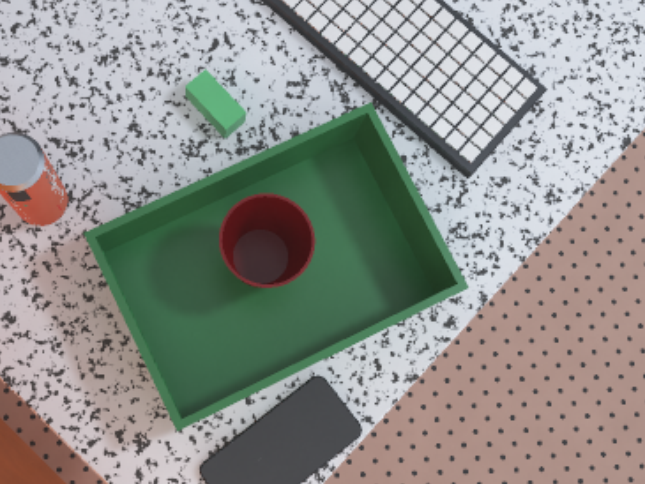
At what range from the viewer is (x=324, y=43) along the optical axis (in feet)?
2.855

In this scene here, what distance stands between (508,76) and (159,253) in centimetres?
40.9

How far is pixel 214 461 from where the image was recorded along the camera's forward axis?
0.768 m

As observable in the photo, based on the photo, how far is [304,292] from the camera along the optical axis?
82.2cm

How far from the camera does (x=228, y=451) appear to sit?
0.772 meters

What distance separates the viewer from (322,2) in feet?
2.882

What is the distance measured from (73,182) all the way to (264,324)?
0.793 ft

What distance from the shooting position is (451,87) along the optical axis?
87.7 centimetres

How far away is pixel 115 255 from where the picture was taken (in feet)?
2.627

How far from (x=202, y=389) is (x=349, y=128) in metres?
0.295

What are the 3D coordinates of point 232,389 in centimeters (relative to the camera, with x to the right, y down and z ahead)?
(-8.9, 14.5, 79.0)

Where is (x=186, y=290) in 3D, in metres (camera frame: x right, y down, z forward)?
(-0.136, 0.049, 0.804)

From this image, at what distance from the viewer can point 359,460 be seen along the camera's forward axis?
1491 millimetres

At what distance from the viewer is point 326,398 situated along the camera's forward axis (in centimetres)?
79.7

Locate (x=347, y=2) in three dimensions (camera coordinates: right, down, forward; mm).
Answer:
(25, -252, 883)

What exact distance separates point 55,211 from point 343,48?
1.120 feet
